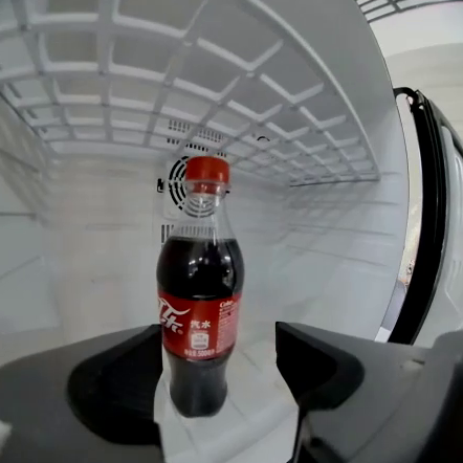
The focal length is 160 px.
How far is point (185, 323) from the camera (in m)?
0.083
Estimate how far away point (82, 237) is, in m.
0.135
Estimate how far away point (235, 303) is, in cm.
9.5
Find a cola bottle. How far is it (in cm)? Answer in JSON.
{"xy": [199, 267], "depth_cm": 7.9}
